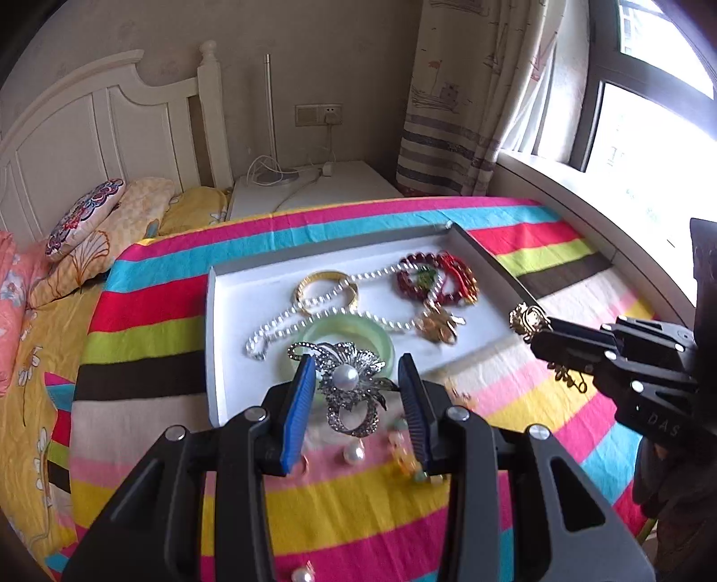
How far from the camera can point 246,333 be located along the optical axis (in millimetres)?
228

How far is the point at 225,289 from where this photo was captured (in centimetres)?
25.7

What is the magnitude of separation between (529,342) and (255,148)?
1.031 m

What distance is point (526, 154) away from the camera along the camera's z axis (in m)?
0.620

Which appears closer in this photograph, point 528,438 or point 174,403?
point 528,438

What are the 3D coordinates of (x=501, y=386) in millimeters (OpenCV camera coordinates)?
(119, 76, 199)

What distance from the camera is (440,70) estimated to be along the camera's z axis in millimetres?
577

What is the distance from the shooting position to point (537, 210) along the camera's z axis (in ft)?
1.530

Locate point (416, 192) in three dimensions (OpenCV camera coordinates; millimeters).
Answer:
(188, -321, 816)

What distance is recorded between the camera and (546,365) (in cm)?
21.0

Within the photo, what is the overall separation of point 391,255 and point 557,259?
0.268 metres

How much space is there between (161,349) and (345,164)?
0.944 metres

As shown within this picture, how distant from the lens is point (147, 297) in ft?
0.841

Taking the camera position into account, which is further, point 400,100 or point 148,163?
point 400,100

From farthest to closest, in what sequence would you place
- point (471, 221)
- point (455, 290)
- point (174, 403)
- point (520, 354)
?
1. point (471, 221)
2. point (455, 290)
3. point (520, 354)
4. point (174, 403)

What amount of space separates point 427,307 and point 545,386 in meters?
0.135

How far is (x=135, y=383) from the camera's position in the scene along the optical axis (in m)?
0.180

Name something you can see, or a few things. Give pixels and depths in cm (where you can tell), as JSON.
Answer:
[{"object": "pearl necklace", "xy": [323, 309]}, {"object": "grey tray", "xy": [214, 358], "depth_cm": 18.8}]
